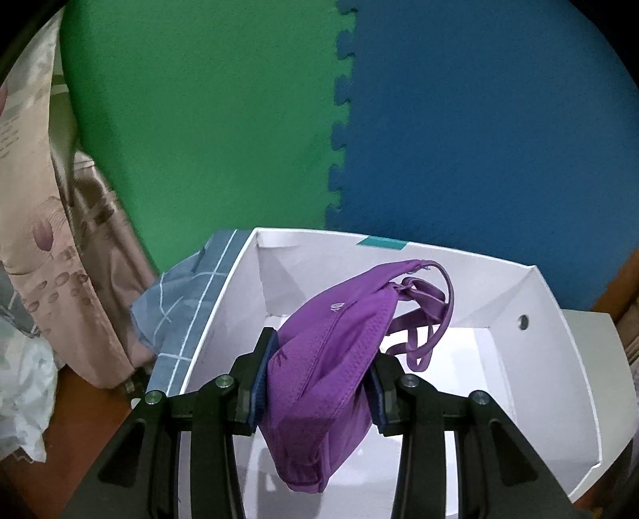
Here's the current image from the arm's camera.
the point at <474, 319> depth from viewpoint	0.246 m
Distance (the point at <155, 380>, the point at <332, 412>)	0.218 m
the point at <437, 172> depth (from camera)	0.301 m
